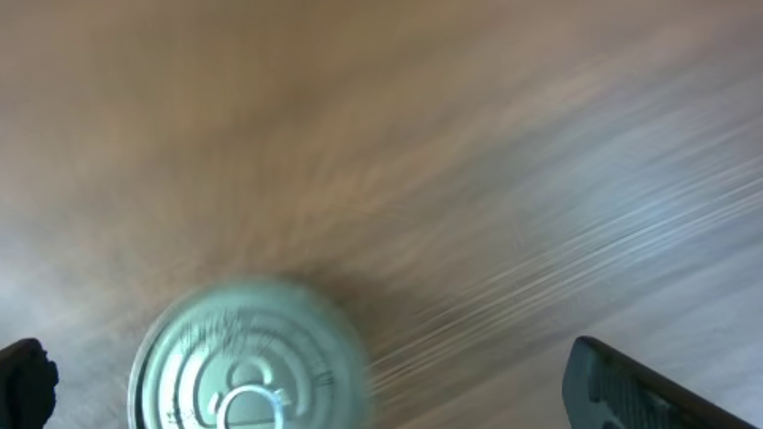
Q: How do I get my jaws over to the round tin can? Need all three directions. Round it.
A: 2 centimetres to the left, then 7 centimetres down, then 6 centimetres forward.
